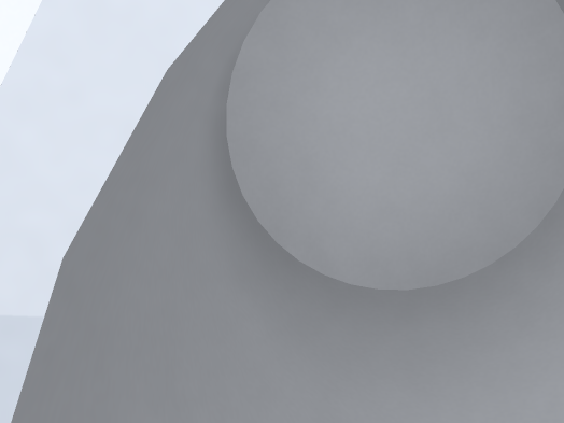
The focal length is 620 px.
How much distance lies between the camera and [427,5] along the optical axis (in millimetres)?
99

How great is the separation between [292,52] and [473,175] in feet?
0.124

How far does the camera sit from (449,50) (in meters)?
0.101

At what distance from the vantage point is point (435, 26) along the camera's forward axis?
0.327 feet

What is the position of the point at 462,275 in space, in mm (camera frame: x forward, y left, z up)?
(114, -33, -12)

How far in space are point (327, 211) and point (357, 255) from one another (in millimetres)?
10

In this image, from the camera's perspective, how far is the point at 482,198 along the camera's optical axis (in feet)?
0.357

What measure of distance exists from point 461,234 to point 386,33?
0.124ft

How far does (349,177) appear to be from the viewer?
0.353ft

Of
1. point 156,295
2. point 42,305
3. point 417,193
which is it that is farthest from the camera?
point 417,193

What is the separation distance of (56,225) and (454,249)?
10.4 centimetres

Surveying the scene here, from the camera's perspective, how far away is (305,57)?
101 mm

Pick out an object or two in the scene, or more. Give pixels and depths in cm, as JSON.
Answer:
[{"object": "mug", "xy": [322, 210], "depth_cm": 10.9}]

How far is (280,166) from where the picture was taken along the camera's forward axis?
0.107m

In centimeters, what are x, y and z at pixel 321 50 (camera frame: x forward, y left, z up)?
(10.1, -0.6, 2.6)

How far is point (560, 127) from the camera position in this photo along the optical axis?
0.344ft

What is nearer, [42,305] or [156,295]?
[42,305]
